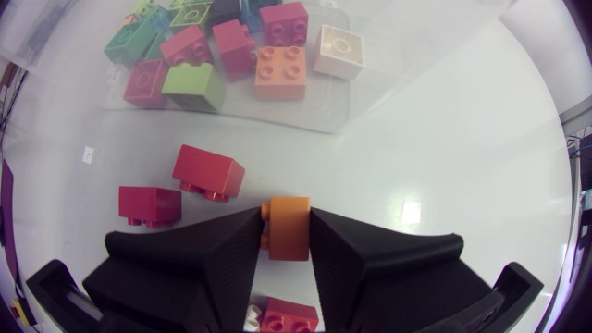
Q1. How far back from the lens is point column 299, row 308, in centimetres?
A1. 10.6 centimetres

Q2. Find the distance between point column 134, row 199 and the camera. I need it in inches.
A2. 3.8 inches

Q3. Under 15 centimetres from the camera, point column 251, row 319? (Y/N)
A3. Y

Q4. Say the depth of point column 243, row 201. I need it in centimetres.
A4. 12.8 centimetres

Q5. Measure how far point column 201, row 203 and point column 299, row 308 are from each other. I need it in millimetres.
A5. 93 millimetres

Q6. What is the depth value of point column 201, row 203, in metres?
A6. 0.127 metres

